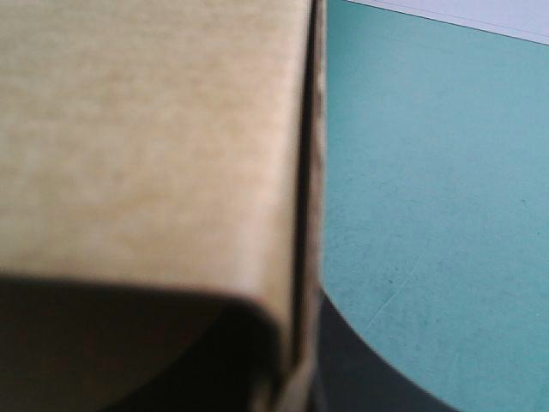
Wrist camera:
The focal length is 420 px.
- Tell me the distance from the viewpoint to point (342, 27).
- 42.8 cm
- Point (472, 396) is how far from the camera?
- 21.0 cm
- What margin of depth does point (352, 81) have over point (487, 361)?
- 15.2 cm
